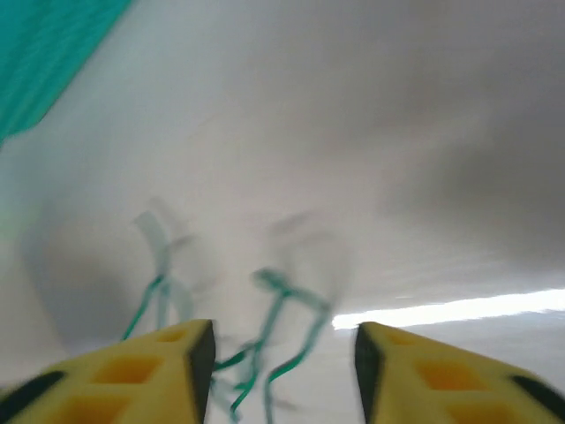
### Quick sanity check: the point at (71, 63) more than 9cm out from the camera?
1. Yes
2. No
1.

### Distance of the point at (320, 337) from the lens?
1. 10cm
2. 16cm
2.

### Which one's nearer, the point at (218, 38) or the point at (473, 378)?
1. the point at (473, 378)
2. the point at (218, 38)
1.

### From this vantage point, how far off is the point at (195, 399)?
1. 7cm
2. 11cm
1.

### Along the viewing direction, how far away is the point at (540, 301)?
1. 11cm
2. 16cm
1.

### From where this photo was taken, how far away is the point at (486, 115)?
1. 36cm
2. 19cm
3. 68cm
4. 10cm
4.

